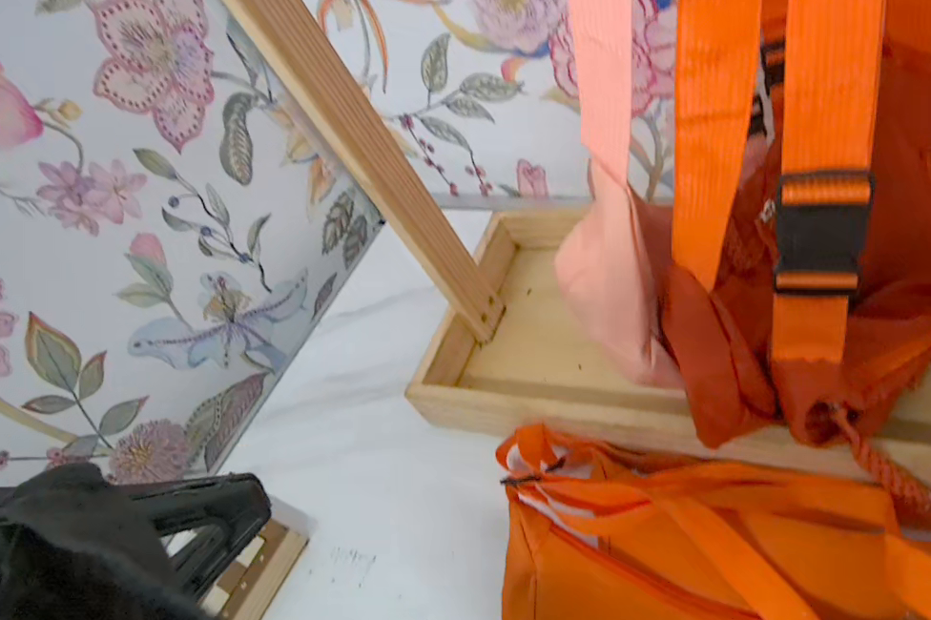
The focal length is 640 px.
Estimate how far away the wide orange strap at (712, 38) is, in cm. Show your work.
Physical size ≈ 3.6 cm
Edge pixels: (677, 36), (757, 42)
Size in pixels = √((757 − 677)² + (42 − 36)²) = 80 px
Depth = focal length × physical size / size in pixels = 640 × 3.6 / 80 = 28.8 cm
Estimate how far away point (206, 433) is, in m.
0.803
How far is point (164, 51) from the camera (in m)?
0.708
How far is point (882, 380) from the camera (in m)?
0.408
